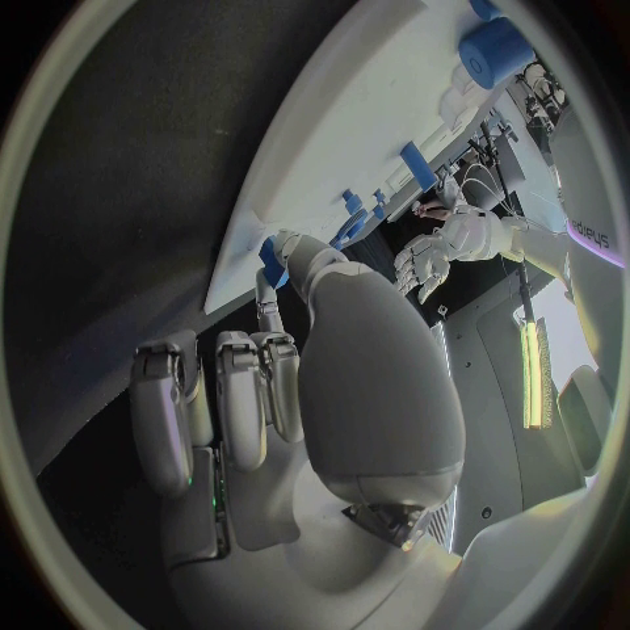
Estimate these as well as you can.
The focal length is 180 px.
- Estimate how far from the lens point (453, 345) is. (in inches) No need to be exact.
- Close to 81 inches.
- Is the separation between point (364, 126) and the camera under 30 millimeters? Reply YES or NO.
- NO
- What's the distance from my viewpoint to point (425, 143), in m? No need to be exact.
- Somewhere near 0.17 meters.
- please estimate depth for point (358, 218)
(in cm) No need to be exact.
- Around 26 centimeters.
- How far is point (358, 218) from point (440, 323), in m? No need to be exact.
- approx 3.17 meters
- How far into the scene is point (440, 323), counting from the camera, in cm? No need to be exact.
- Depth: 256 centimeters.
